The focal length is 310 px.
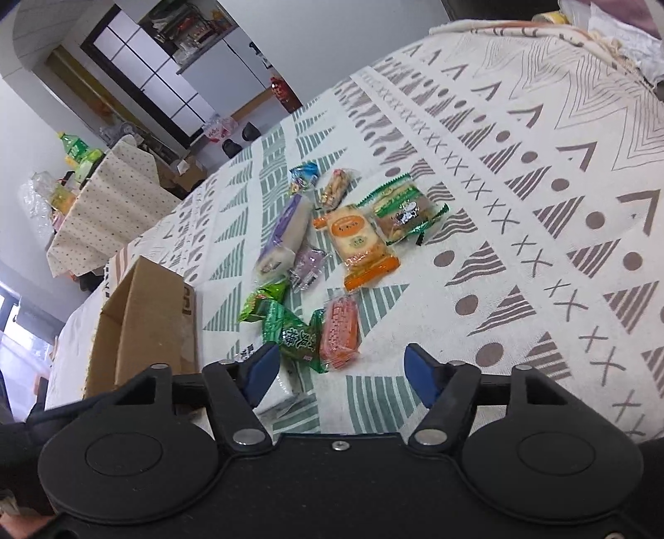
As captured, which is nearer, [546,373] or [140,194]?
[546,373]

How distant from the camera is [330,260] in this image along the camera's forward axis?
29.9cm

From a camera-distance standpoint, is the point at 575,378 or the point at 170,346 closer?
the point at 575,378

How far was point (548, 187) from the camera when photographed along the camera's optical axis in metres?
0.206

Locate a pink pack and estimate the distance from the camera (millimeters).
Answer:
(339,328), 234 millimeters

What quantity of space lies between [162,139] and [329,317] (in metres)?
3.602

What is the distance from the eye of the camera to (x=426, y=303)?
0.725 feet

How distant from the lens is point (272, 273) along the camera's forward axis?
0.284 meters

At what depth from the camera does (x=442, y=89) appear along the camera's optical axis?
356mm

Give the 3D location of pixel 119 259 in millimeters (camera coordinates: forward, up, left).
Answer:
(752, 37, 660)

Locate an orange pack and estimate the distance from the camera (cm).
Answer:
(356, 245), 26.1 cm

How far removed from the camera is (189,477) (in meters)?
0.041

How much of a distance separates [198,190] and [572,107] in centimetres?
72.5

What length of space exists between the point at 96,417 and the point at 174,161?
3571 millimetres

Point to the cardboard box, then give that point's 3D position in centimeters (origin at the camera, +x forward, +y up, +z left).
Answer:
(145, 324), at (28.7, -5.7, 21.4)

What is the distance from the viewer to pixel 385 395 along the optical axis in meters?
0.199

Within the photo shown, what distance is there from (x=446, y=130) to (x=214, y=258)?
1.191 ft

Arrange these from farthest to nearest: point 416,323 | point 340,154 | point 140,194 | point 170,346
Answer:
1. point 140,194
2. point 340,154
3. point 170,346
4. point 416,323

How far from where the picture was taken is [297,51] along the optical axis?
4.085ft

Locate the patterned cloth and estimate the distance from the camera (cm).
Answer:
[539, 187], 21.2 cm

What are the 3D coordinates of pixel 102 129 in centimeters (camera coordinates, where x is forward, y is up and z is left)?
(218.6, 144.3, 241.5)
